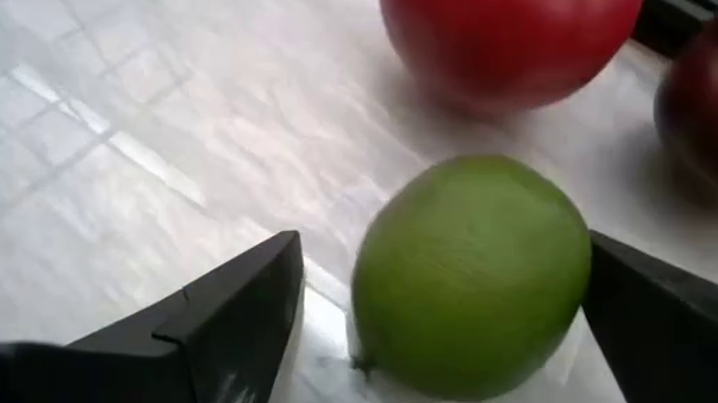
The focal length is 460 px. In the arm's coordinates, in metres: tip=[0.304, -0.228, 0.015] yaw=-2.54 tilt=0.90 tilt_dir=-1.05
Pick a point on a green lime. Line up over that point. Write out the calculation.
Green lime: pixel (470, 277)
Where the gripper would land: (438, 254)
Error right in the picture ≈ 0.002 m
Error up in the picture ≈ -0.012 m
Picture right, in the arm's axes = (cos(yaw), sin(yaw)) = (cos(-2.54), sin(-2.54)) = (-0.824, -0.566)
Picture up, in the arm's axes = (-sin(yaw), cos(yaw)) = (0.566, -0.824)
Move = error right × picture right + error up × picture up = 0.002 × (-0.824, -0.566) + (-0.012) × (0.566, -0.824) = (-0.008, 0.009) m
Goal = tip + move = (0.304, -0.228) + (-0.008, 0.009) = (0.296, -0.219) m
Distance to move = √((-0.008)² + 0.009²) = 0.012 m
Lined up to begin with (within 0.02 m)? 0.012 < 0.02, so yes
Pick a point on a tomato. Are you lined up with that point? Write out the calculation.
Tomato: pixel (508, 4)
Where the gripper would land: (438, 254)
Error right in the picture ≈ 0.012 m
Error up in the picture ≈ 0.049 m
Picture right, in the arm's axes = (cos(yaw), sin(yaw)) = (cos(-2.54), sin(-2.54)) = (-0.824, -0.566)
Picture up, in the arm's axes = (-sin(yaw), cos(yaw)) = (0.566, -0.824)
Move = error right × picture right + error up × picture up = 0.012 × (-0.824, -0.566) + 0.049 × (0.566, -0.824) = (0.018, -0.047) m
Goal = tip + move = (0.304, -0.228) + (0.018, -0.047) = (0.322, -0.275) m
Distance to move = √(0.018² + (-0.047)²) = 0.050 m
Lined up (within 0.02 m)? 0.050 ≥ 0.02, so no
